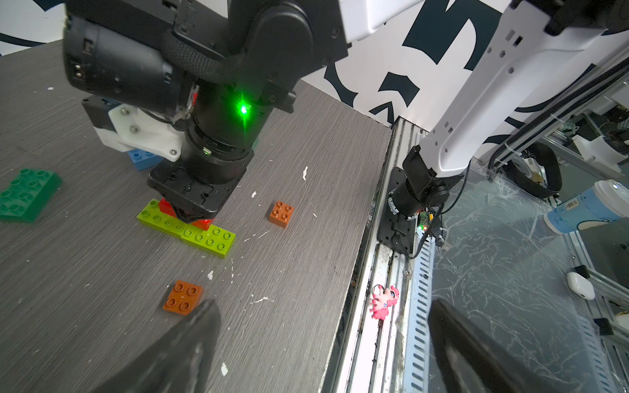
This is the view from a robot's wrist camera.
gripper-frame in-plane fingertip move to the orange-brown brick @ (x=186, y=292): 16.4 cm left / 14.1 cm down.
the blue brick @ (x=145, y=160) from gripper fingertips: 38.3 cm.
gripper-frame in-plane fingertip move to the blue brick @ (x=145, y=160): 27.5 cm left / 3.0 cm down.
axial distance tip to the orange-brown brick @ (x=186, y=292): 12.5 cm.
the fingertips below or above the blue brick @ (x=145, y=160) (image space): Below.
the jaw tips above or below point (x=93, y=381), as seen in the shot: Above.
